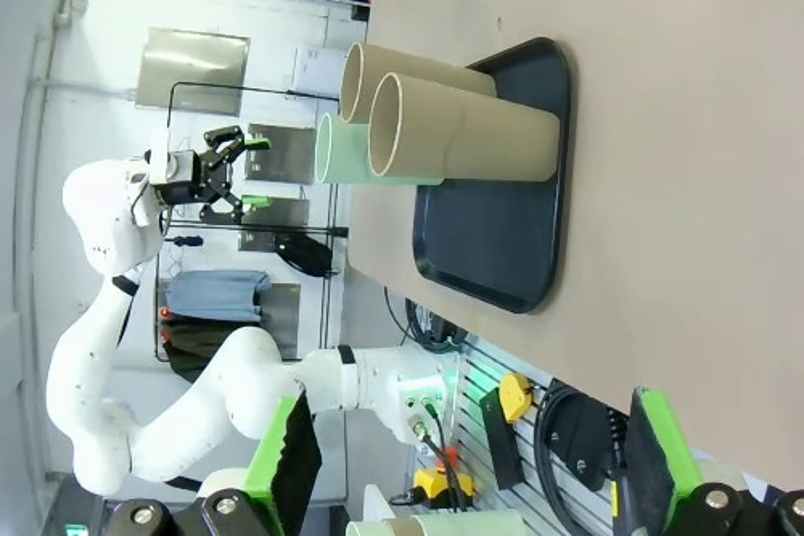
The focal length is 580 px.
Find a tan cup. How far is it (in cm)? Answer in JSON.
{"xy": [433, 131], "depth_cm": 44.5}
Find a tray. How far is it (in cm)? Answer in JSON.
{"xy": [486, 235], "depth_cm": 63.5}
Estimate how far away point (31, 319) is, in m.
3.531
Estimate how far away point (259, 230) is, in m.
4.176
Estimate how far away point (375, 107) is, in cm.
50.0
